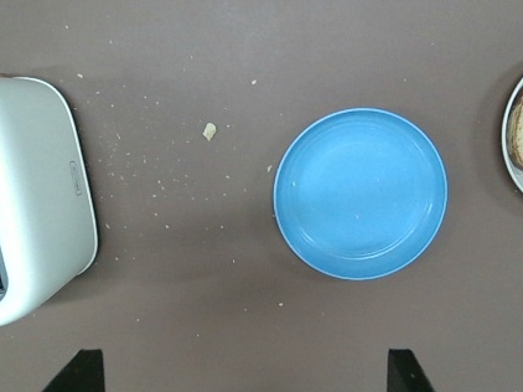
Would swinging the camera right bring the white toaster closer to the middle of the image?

no

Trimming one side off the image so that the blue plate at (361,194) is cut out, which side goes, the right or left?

right

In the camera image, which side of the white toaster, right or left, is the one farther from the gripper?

left

